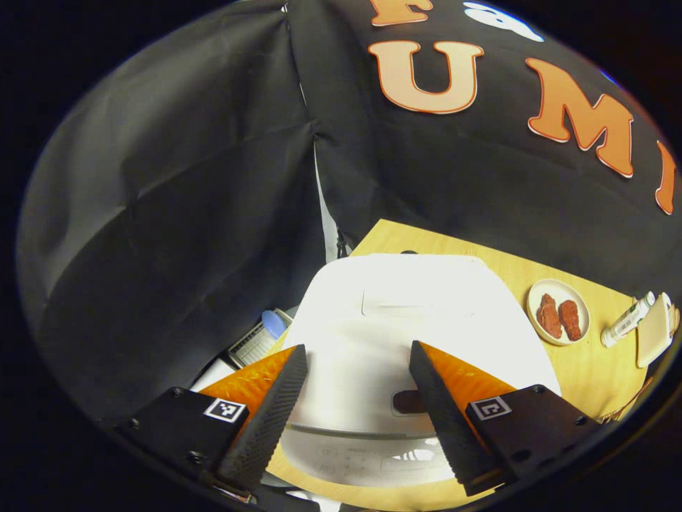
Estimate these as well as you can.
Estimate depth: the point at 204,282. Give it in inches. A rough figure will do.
roughly 25 inches

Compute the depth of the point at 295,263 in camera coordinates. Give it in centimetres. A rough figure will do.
roughly 101 centimetres

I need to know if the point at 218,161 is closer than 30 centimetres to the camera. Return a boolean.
false

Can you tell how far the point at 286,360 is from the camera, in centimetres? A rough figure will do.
roughly 13 centimetres

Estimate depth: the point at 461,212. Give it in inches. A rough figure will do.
roughly 25 inches

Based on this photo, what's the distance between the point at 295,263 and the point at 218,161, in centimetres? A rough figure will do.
roughly 61 centimetres

